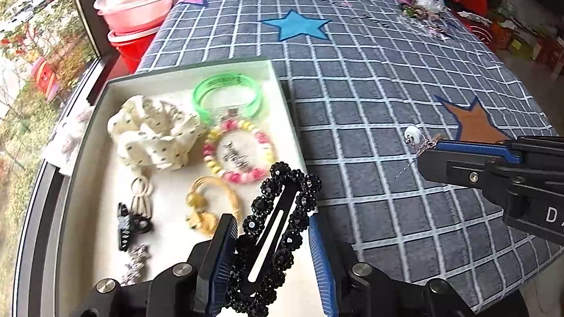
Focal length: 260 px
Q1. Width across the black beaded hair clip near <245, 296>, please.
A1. 2.6 centimetres or so.

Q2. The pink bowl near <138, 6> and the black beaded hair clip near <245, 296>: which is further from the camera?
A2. I think the pink bowl.

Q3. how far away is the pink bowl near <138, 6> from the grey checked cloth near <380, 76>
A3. Just about 96.9 centimetres.

